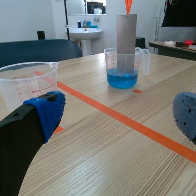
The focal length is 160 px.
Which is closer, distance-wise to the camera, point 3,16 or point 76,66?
point 76,66

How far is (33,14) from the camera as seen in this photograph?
6.816 ft

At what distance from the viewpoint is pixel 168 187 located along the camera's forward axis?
16.1 cm

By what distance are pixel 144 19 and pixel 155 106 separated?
230.5 centimetres

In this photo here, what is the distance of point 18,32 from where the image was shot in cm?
206.1

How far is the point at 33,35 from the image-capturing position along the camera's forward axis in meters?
2.162

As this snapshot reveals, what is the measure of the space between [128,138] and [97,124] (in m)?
0.059

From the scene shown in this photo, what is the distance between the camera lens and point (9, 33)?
2.017 meters

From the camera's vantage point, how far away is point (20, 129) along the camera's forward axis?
0.076m

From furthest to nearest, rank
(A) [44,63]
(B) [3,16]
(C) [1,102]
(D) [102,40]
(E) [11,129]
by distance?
(D) [102,40], (B) [3,16], (C) [1,102], (A) [44,63], (E) [11,129]

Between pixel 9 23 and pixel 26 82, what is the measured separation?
220.0 cm

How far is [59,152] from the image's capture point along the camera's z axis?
211mm

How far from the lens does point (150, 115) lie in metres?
0.285

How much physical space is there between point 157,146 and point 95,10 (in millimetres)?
2646

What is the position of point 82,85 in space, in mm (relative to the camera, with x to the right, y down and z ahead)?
(-39, -32, 420)

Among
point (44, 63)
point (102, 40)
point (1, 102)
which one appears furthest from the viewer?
point (102, 40)

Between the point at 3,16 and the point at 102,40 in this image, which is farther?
the point at 102,40

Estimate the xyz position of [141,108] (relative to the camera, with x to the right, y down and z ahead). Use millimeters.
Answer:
(85, 20, 309)

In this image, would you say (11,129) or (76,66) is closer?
(11,129)

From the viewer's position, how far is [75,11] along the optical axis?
7.797 feet

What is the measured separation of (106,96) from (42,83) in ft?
0.537

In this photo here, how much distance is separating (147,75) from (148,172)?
356 millimetres

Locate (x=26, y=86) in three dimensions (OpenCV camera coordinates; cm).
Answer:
(-9.5, -1.5, 21.6)
